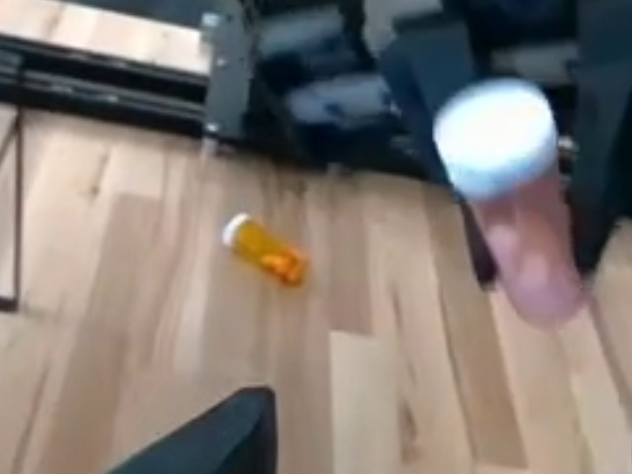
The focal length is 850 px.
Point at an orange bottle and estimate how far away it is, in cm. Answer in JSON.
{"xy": [253, 242], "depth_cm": 62.6}
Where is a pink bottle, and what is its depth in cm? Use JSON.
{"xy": [486, 168], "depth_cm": 19.9}
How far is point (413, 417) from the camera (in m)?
0.569
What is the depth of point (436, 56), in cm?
27.7
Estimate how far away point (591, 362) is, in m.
0.658
